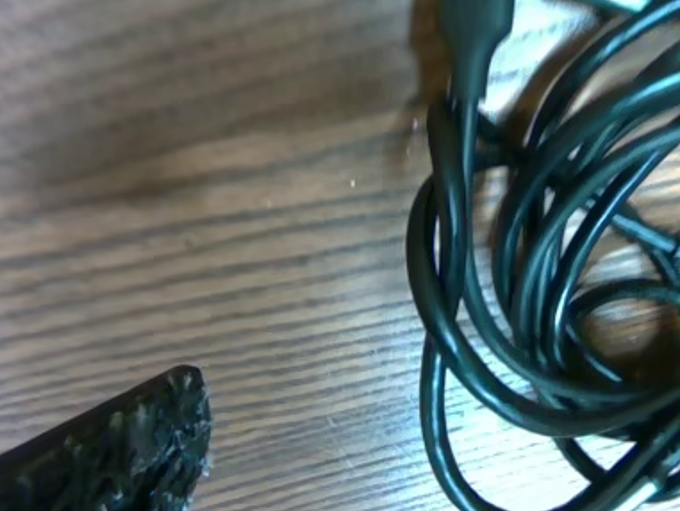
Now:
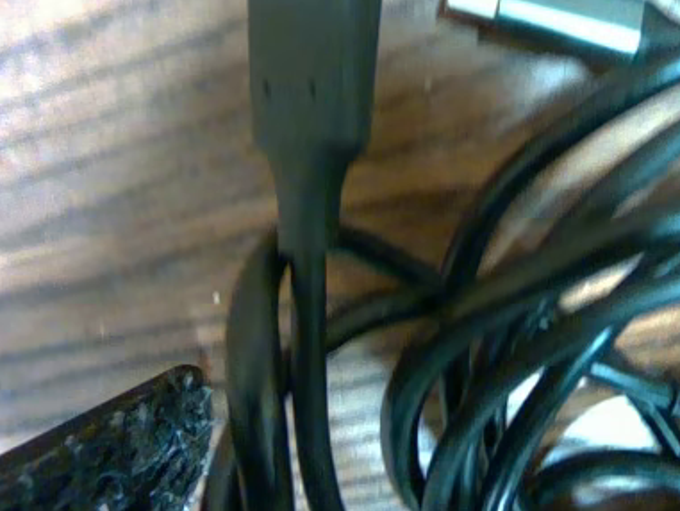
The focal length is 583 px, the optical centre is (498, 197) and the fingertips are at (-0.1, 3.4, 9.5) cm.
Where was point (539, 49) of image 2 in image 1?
[579, 6]
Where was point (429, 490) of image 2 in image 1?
[518, 285]
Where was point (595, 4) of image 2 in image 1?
out of view
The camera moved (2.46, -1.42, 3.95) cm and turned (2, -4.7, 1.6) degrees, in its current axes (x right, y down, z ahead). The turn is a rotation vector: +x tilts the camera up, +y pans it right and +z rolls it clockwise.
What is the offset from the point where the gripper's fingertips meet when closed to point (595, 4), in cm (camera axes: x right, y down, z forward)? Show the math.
Same point in image 1: out of view, so can't triangulate
Depth by eye ~ 8.2 cm
Right of the camera = (x - centre x) * depth / focal length = (595 - 498) * 8.2 / 583 = 1.4 cm
Down from the camera = (y - centre y) * depth / focal length = (4 - 197) * 8.2 / 583 = -2.7 cm
Offset = (right, down, depth) - fingertips = (1.4, -2.7, 8.2) - (-0.1, 3.4, 9.5) = (1.5, -6.1, -1.3) cm
If I closed now, would that point be between the fingertips? no
